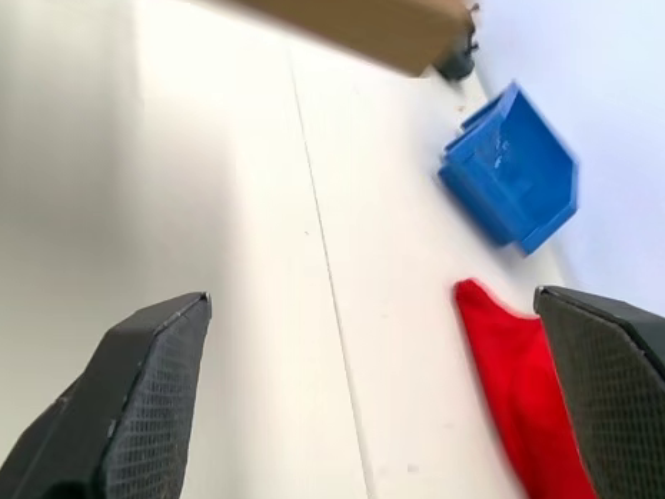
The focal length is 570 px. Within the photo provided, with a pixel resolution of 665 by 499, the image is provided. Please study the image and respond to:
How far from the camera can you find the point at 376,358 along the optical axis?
305 millimetres

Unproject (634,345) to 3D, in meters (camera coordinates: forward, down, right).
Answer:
(0.072, 0.012, 0.038)

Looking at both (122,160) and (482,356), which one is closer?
(122,160)

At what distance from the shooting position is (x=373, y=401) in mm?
289

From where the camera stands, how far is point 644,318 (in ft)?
0.26

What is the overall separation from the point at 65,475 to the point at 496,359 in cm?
33.9

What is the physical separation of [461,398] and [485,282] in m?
0.15

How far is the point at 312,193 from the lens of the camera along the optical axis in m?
0.35

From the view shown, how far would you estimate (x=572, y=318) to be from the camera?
90mm

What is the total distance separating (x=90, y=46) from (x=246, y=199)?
105 millimetres

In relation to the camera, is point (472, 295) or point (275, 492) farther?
point (472, 295)

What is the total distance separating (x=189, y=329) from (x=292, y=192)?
0.806 ft

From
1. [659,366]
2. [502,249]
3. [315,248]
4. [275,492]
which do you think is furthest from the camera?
[502,249]

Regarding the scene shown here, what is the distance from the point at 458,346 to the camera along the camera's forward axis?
1.224 ft

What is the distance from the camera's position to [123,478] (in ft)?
0.20

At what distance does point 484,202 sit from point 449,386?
18.5 centimetres

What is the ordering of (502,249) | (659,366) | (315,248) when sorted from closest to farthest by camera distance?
(659,366)
(315,248)
(502,249)

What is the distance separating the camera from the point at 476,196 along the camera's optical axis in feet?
1.54

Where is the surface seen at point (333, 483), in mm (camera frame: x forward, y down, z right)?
(248, 104, 1)

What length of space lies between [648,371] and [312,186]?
28.7 centimetres

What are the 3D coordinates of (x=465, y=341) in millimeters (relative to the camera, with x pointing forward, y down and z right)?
(385, 62, 90)

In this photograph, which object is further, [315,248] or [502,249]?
[502,249]

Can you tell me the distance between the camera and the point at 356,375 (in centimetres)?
29.0
